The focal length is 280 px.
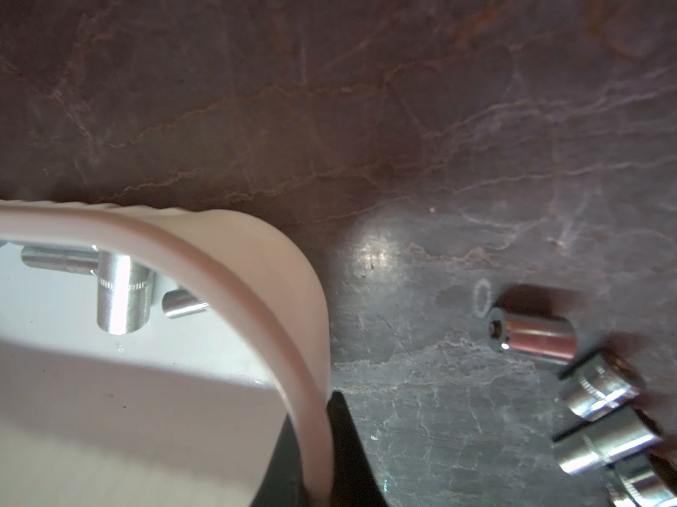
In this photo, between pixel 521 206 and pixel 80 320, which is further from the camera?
pixel 80 320

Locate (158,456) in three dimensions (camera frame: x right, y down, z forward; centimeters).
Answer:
(-10.0, 10.5, 15.2)

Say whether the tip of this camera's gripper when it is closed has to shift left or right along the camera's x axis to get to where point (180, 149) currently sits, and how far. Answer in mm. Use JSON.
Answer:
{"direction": "left", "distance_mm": 53}

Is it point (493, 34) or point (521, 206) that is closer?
point (493, 34)

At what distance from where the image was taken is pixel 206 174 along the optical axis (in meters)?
0.108

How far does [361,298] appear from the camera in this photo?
0.134m

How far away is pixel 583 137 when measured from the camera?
0.091 metres

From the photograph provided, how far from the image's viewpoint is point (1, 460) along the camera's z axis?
14.5 cm

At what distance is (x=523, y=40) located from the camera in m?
0.080

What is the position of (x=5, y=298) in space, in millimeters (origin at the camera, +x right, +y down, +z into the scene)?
(-202, 25, 157)

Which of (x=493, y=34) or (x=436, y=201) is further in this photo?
(x=436, y=201)

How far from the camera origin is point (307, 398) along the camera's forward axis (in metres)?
0.061

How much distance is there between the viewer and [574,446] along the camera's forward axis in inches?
6.36

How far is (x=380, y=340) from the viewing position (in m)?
0.147

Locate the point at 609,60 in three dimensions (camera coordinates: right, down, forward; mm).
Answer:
(72, -48, 81)

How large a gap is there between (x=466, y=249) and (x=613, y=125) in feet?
0.171

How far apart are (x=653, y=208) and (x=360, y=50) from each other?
0.106 meters

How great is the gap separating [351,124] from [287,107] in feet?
0.072

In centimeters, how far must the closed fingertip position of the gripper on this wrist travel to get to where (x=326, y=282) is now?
5.1

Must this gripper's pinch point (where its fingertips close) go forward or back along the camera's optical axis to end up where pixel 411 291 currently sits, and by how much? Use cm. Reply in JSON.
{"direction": "forward", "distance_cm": 3.3}

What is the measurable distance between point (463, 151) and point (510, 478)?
0.215 m

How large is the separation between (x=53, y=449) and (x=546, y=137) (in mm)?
271

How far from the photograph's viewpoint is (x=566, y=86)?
0.279ft

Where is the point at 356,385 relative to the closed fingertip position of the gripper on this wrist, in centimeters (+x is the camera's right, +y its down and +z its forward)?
(1.7, 2.3, 7.4)

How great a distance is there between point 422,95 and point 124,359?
21.0 centimetres

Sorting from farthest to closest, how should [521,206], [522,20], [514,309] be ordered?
[514,309] → [521,206] → [522,20]

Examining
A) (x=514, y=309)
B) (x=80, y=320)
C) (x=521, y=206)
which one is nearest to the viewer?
(x=521, y=206)
